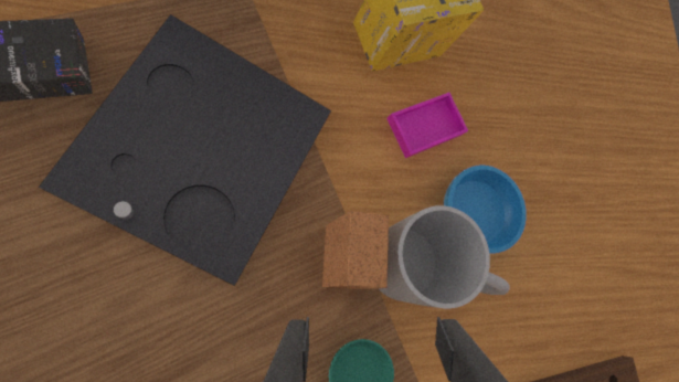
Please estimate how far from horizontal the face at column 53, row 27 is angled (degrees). 0°
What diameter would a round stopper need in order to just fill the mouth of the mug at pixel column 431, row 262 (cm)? 7.0 centimetres
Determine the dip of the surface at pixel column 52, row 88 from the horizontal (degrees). 90°
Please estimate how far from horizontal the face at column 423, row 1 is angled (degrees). 0°
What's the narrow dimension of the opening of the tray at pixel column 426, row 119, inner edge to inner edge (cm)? 3.8 centimetres
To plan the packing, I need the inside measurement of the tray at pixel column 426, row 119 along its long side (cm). 6.5 centimetres
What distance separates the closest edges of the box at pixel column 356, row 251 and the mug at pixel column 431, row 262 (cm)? 0.7 centimetres
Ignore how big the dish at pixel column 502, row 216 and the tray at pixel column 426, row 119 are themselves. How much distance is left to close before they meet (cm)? 3.5 centimetres
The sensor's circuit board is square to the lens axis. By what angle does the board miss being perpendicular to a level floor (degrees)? 70°
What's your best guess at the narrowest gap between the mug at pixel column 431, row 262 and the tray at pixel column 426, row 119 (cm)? 6.6 centimetres
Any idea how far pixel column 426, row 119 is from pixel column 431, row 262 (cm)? 14.2 centimetres
